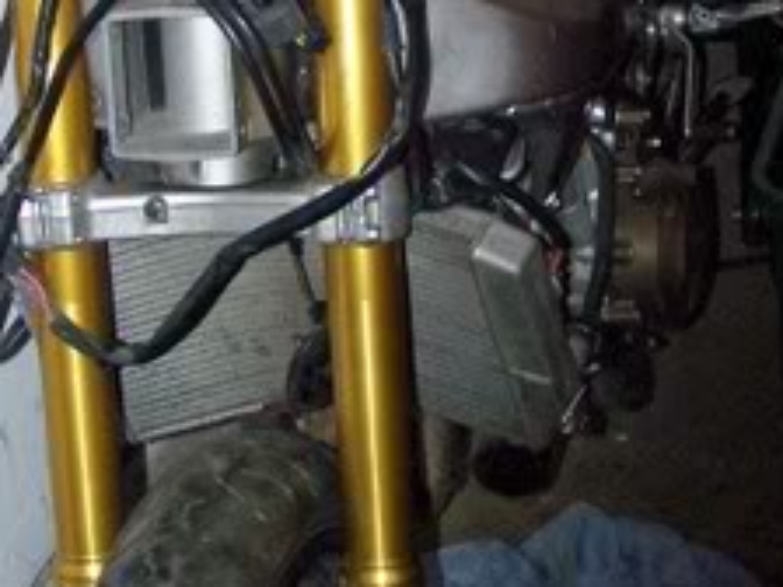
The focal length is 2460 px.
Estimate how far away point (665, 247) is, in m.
2.12
